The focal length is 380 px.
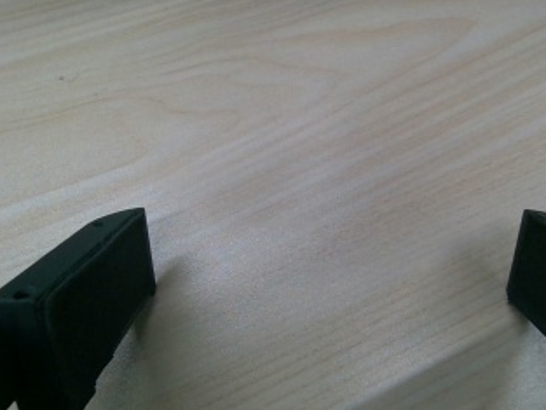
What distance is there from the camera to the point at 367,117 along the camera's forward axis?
12.0cm

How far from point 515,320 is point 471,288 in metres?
0.012

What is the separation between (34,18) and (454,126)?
15.9 cm

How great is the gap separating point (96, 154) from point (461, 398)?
4.73 inches

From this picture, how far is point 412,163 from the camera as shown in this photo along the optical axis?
11.2cm

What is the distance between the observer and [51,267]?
6.6cm

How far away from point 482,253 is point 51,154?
130mm

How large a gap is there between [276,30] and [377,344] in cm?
11.3

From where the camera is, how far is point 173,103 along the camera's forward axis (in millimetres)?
127

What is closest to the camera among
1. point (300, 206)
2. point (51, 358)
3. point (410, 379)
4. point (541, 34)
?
point (51, 358)

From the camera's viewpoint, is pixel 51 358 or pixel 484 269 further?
pixel 484 269

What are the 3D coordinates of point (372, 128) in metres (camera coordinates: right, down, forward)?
(0.032, -0.024, 0.118)

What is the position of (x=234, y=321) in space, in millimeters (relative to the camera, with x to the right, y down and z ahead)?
(-9, 29, 95)

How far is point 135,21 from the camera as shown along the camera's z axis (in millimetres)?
146

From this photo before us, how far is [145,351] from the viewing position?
0.093 meters

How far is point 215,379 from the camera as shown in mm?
90

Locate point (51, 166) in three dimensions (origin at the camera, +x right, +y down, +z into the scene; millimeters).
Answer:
(-67, -12, 119)

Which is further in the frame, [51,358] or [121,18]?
[121,18]

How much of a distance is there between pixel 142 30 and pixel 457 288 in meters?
0.138

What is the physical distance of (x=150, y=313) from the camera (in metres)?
0.098

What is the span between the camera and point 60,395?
0.061 m

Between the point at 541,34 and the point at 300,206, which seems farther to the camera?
the point at 541,34

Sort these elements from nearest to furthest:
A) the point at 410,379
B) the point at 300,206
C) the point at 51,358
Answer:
the point at 51,358 < the point at 410,379 < the point at 300,206
